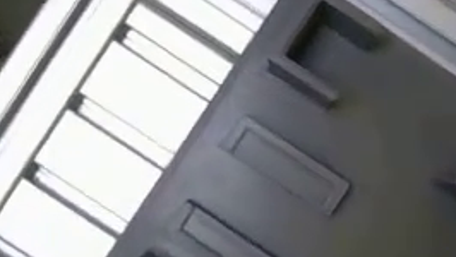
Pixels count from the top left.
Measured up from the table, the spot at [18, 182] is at 0 cm.
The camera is 32 cm above the table.
